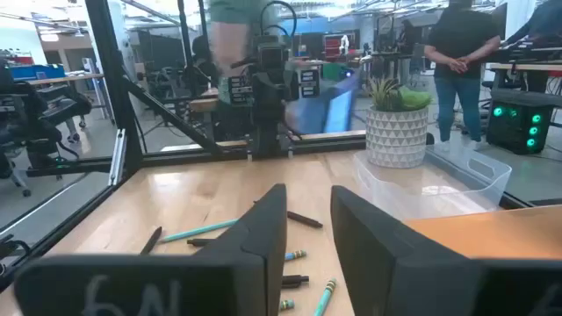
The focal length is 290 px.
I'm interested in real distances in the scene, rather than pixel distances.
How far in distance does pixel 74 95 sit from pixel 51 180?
226 millimetres

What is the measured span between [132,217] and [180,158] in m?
0.265

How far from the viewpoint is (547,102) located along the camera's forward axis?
7.635ft

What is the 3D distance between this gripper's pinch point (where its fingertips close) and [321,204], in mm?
394

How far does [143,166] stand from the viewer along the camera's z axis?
747 mm

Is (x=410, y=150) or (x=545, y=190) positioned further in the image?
(x=545, y=190)

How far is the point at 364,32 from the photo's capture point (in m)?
4.085

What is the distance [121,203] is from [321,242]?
0.415m

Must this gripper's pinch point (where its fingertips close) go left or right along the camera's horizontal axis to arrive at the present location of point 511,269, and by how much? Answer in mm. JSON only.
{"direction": "right", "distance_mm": 18}

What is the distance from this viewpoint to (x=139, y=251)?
410 millimetres

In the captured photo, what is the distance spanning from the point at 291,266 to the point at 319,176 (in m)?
0.276

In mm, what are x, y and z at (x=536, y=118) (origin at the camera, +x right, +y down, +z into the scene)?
(2174, -322, 2372)

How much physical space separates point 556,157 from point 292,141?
2.879 m

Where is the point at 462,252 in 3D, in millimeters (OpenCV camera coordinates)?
(214, 113, 329)

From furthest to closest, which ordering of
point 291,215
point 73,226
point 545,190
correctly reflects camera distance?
point 545,190 → point 73,226 → point 291,215

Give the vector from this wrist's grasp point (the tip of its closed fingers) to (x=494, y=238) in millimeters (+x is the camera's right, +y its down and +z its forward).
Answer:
(243, 78, 221)

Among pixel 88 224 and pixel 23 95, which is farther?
pixel 23 95

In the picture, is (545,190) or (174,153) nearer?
(174,153)

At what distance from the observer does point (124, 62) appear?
0.659m

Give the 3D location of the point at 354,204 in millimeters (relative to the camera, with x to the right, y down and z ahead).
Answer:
(23, 15, 89)

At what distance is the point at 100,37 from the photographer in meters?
0.624

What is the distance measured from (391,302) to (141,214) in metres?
0.532

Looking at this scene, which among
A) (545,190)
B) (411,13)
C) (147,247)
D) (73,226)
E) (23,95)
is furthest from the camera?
(411,13)

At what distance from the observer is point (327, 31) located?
4151mm

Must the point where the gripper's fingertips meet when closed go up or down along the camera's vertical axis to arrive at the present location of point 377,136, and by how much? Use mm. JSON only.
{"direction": "up", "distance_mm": 63}

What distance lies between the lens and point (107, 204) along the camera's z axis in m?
0.564

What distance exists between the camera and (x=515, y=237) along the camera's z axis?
33.6 cm
